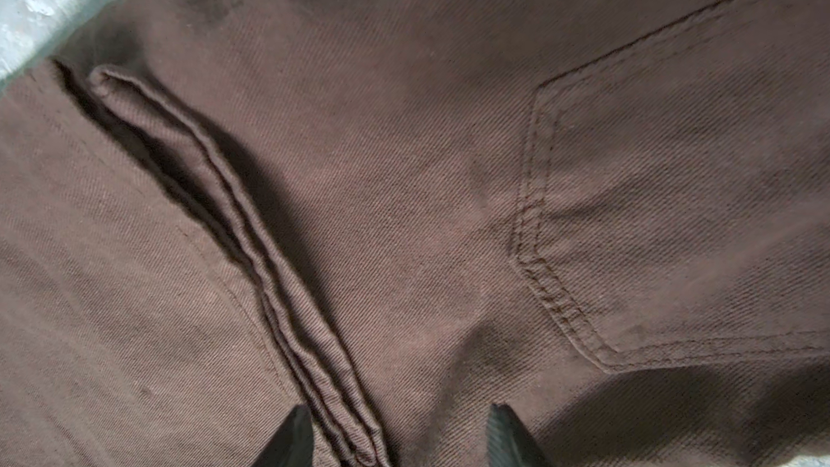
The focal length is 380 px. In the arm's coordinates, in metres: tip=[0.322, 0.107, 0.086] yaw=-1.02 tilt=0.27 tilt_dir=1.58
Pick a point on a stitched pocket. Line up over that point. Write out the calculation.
Stitched pocket: pixel (718, 218)
Going straight down, the gripper lands at: (433, 279)
Error right in the picture ~ 0.093 m
Error up in the picture ~ 0.035 m
Picture right, in the arm's axes = (cos(yaw), sin(yaw)) = (cos(-1.02), sin(-1.02)) = (0.523, -0.852)
Picture up, in the arm's axes = (-sin(yaw), cos(yaw)) = (0.852, 0.523)
Move = error right * picture right + error up * picture up = 0.093 * (0.523, -0.852) + 0.035 * (0.852, 0.523) = (0.078, -0.061) m
Goal = tip + move = (0.322, 0.107) + (0.078, -0.061) = (0.400, 0.046) m
Distance to move = sqrt(0.078**2 + (-0.061)**2) = 0.099 m
Lined up to begin with (within 0.02 m)? 0.099 >= 0.02, so no
